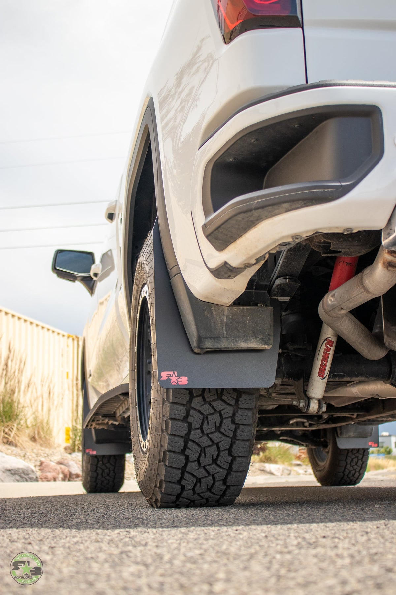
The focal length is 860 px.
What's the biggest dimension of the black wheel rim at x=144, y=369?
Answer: 0.51 metres
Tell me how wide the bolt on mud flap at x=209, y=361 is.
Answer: 0.39 metres
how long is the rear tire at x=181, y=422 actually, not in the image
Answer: 0.77 metres
